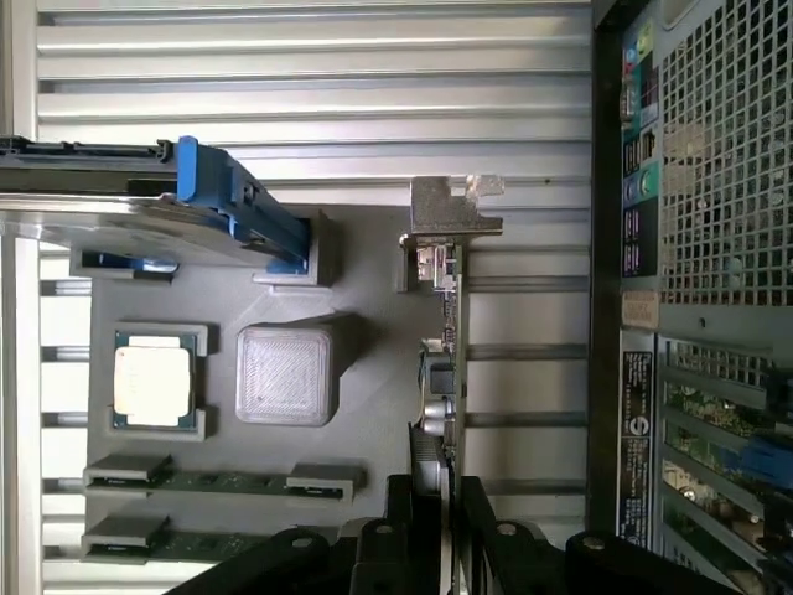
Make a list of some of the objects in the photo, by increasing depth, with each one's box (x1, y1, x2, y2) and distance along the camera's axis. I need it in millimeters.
- metal desktop computer case: [589, 0, 793, 594]; 183 mm
- gray plastic block: [69, 249, 175, 284]; 238 mm
- gray plastic block: [253, 211, 341, 288]; 246 mm
- gray plastic block: [83, 454, 171, 485]; 257 mm
- gray plastic block: [286, 464, 364, 503]; 258 mm
- CPU processor: [109, 322, 208, 440]; 259 mm
- gray plastic block: [83, 516, 169, 547]; 260 mm
- gray plastic block: [105, 404, 207, 443]; 262 mm
- gray plastic block: [113, 321, 214, 357]; 262 mm
- gray plastic tray: [87, 207, 441, 534]; 272 mm

